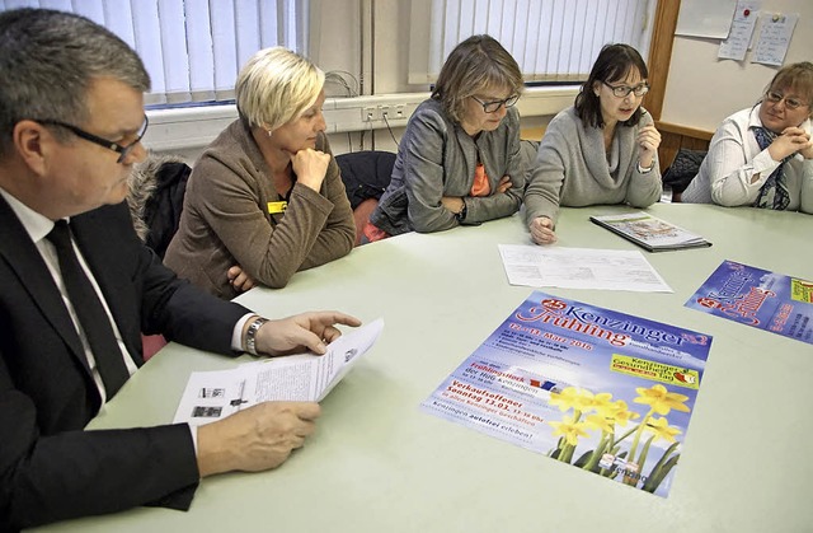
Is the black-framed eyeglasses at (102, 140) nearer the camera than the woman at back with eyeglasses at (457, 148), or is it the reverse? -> the black-framed eyeglasses
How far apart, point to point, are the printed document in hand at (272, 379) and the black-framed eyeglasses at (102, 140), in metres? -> 0.39 m
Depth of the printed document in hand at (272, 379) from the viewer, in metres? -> 1.20 m
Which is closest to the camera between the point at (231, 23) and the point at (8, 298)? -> the point at (8, 298)
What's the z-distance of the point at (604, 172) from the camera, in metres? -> 2.05 m
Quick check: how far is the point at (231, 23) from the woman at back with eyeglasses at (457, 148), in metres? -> 0.86 m
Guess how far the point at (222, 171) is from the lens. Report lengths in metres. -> 1.56 m
